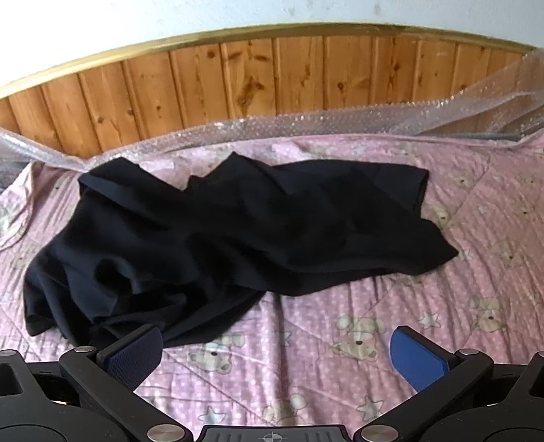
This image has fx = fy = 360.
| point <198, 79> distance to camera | 60.0 centimetres |
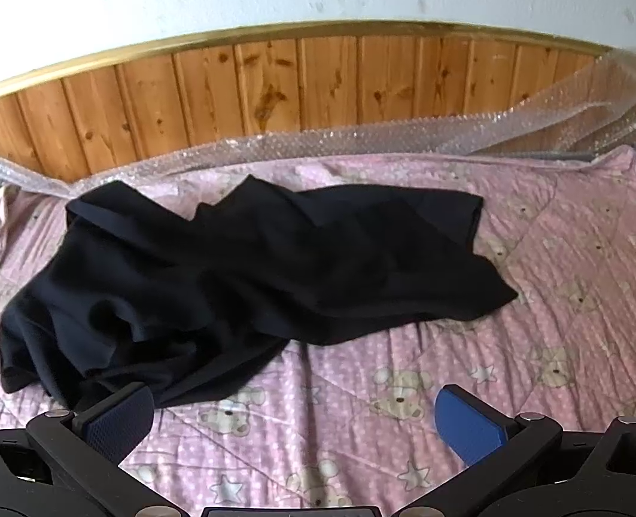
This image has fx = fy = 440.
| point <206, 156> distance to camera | 67.3 centimetres |
